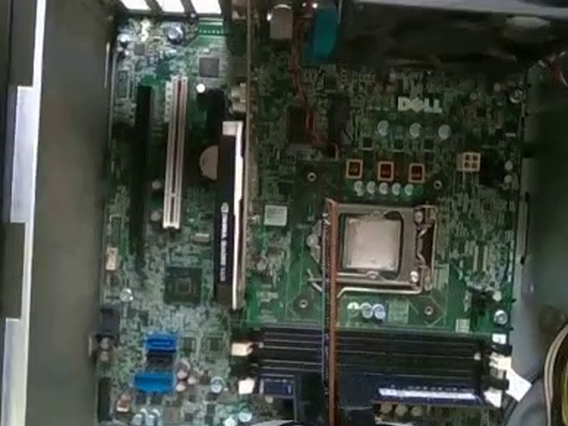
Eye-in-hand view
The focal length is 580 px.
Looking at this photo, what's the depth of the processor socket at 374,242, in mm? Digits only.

340

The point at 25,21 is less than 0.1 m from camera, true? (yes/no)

No

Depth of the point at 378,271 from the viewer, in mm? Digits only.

341

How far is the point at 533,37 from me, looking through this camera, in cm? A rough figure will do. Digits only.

24

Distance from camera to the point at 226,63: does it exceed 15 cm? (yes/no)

Yes

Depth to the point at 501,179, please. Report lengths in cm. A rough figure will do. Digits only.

34

